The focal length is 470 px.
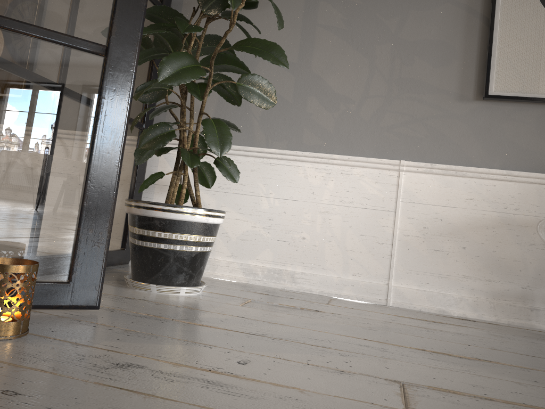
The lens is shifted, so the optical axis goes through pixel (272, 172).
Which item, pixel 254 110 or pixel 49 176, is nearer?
pixel 49 176

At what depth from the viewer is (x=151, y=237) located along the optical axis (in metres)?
1.55

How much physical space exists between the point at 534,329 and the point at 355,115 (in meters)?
1.08

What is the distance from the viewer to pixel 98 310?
1.21 m

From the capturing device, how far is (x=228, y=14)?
1.74 meters

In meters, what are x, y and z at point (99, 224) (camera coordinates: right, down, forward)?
(-0.43, 0.13, 1.18)

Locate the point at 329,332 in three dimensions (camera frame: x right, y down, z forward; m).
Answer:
(0.16, 0.44, 1.30)

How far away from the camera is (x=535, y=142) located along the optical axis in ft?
6.22

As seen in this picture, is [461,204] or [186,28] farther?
[461,204]

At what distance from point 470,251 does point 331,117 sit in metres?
0.80

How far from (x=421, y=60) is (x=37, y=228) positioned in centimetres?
163

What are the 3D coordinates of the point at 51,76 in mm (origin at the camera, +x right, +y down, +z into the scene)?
(-534, -232, 1139)

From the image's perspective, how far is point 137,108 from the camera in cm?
213

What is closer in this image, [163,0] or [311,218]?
[311,218]

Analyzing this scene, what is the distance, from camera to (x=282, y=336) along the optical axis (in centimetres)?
118

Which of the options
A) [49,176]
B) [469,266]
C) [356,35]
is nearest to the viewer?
[49,176]

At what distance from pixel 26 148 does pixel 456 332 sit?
1.37 m

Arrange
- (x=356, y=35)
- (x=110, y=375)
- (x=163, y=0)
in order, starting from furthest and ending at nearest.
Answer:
1. (x=163, y=0)
2. (x=356, y=35)
3. (x=110, y=375)

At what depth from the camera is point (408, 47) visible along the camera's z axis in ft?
6.72

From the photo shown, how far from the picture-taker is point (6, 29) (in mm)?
1088

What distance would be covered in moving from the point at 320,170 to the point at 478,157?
649 mm

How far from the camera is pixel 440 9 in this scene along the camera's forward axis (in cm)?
204

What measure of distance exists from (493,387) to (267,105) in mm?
1079
